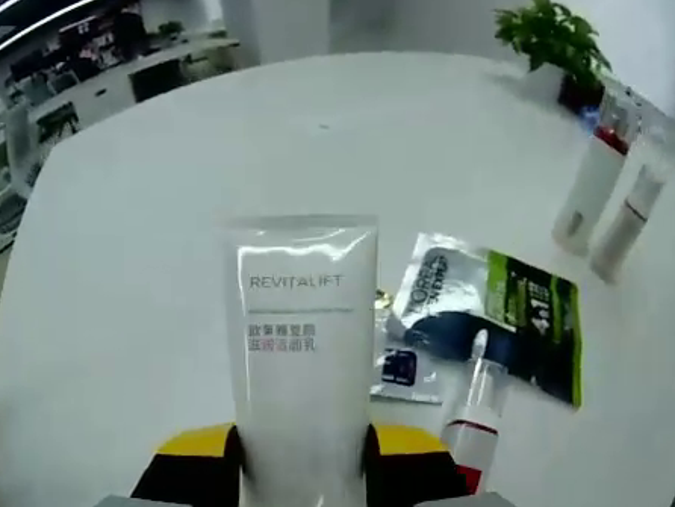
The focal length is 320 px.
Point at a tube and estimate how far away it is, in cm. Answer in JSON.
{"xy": [301, 280], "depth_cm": 8.9}
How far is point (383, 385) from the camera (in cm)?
17.7
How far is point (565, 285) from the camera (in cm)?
20.3
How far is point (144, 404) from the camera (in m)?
0.18
